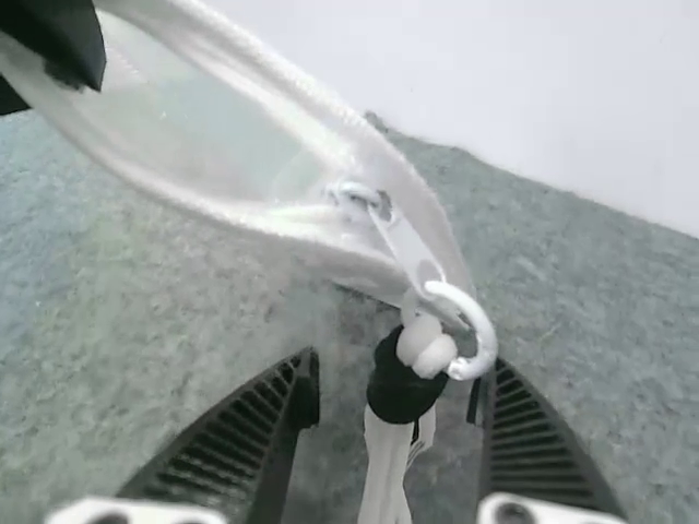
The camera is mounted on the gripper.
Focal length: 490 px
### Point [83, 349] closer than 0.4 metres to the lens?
Yep

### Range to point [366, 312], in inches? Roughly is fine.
Around 10 inches

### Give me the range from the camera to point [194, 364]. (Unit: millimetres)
Around 234 millimetres

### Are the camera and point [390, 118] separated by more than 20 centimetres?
Yep

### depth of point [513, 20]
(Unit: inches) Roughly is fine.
Around 14 inches

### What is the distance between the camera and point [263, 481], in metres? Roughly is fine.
Around 0.09 metres

